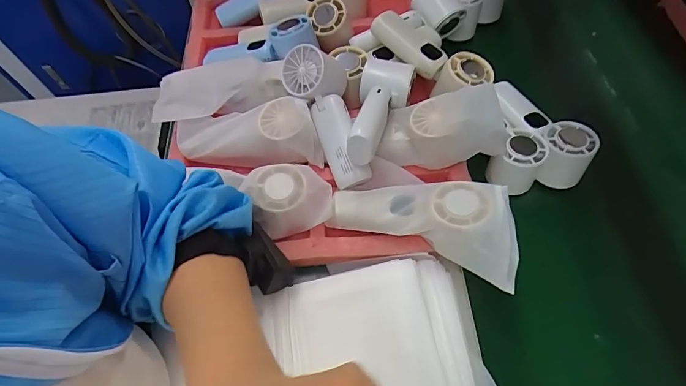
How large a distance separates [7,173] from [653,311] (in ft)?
1.958

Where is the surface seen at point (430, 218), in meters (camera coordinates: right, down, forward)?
(0.078, 0.023, 0.343)

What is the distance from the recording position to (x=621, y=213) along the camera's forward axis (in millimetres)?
449

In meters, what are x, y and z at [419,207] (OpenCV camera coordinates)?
(0.071, 0.013, 0.356)

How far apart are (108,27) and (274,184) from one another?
0.764 m

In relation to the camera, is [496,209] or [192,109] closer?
[496,209]

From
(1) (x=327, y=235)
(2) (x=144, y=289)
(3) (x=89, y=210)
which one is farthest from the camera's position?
(1) (x=327, y=235)

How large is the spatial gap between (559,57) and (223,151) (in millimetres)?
603

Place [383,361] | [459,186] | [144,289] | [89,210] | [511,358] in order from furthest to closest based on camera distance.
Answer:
[511,358] → [459,186] → [383,361] → [144,289] → [89,210]

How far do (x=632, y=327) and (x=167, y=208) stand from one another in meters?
0.514

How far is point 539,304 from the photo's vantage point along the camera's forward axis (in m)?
0.477

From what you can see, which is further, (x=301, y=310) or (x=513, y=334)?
(x=513, y=334)

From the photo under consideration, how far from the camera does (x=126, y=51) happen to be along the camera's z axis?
2.961 feet

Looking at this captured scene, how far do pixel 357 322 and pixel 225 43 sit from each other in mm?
401

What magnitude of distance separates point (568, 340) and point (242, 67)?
504 mm

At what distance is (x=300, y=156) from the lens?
1.358ft

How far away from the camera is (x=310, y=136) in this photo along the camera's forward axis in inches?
15.64

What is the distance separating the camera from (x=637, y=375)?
0.434 meters

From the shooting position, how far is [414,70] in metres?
0.443

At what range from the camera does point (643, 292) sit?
1.462 ft

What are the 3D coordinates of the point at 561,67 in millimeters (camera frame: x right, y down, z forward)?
(386, -222, 676)

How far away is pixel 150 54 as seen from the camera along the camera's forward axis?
878 mm
